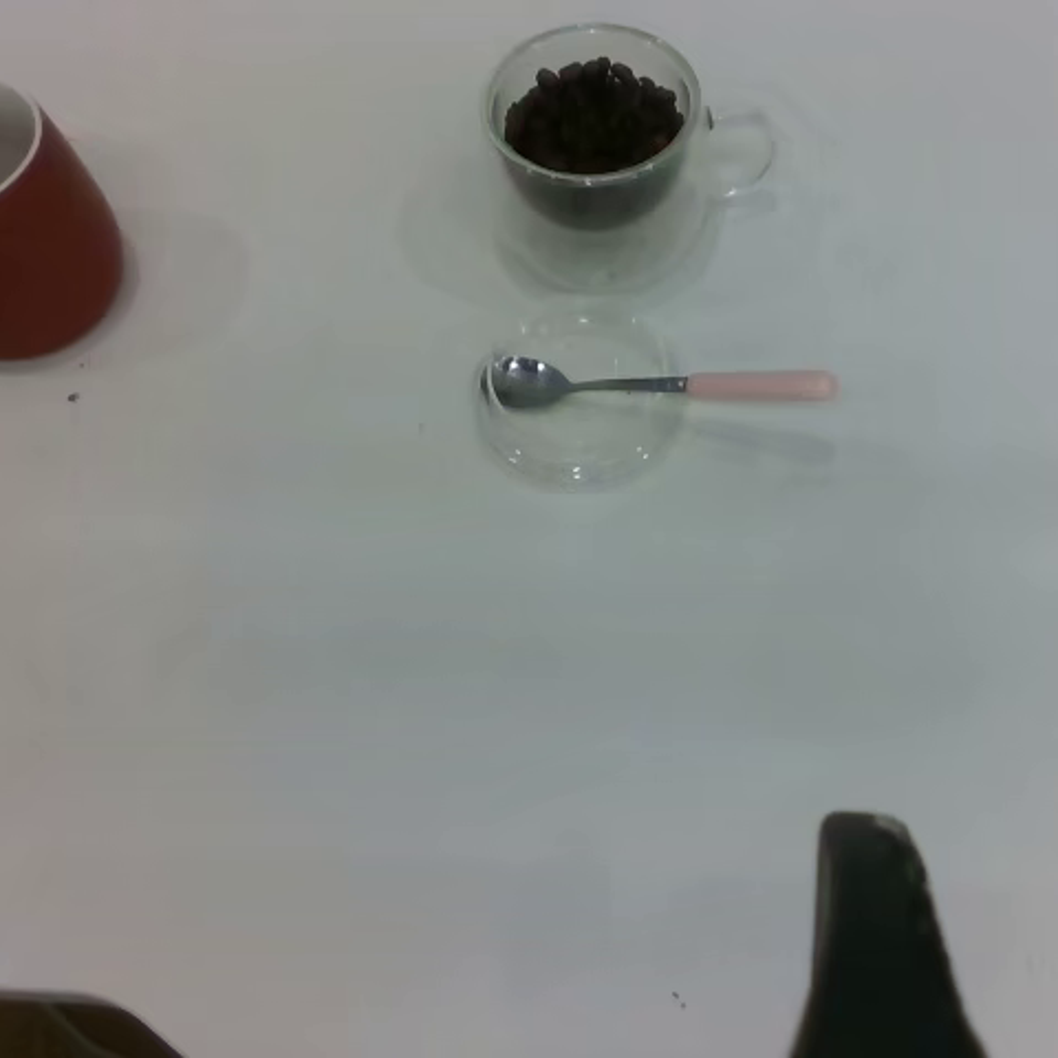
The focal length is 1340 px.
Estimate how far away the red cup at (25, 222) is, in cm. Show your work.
Actual size ~ 10.4 cm
Opposite edges: (25, 95), (25, 360)
Size in pixels = 360 - 95 = 265 px
Distance from the camera = focal length * actual size / size in pixels = 1340 * 10.4 / 265 = 52.6 cm
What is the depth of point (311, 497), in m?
0.535
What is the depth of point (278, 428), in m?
0.551
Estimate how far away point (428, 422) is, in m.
0.551
